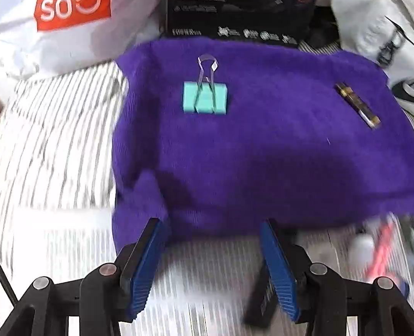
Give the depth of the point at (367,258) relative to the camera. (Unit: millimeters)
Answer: 153 mm
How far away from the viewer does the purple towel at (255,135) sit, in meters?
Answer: 0.219 m
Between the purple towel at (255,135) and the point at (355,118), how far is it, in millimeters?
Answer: 147 mm
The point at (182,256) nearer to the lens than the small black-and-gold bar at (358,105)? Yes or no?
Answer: Yes
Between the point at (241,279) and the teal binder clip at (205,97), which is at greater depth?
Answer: The teal binder clip at (205,97)
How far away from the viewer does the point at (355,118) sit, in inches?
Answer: 9.9 in
